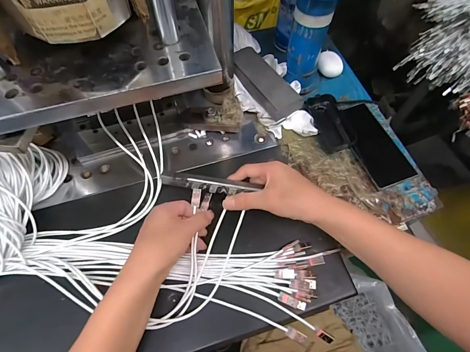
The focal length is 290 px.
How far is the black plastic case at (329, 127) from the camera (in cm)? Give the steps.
Endpoints: (312, 97), (344, 149)
Physical span ≈ 10.7 cm
Span in the image = √((344 - 312)² + (149 - 97)²) = 61 px
Depth = focal length · physical span / span in the image = 290 · 10.7 / 61 = 50.9 cm
